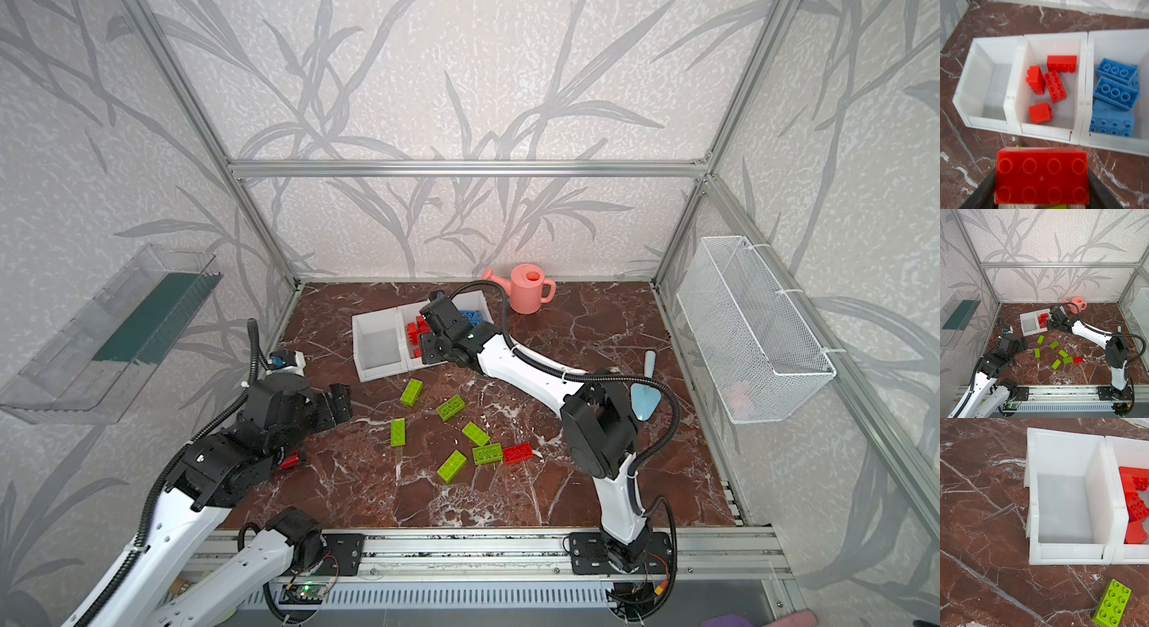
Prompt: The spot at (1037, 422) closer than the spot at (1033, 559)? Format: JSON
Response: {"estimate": false}

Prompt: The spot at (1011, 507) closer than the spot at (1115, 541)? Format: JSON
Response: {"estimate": false}

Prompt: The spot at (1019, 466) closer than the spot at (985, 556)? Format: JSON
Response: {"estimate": false}

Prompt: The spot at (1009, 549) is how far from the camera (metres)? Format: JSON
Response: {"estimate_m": 0.363}

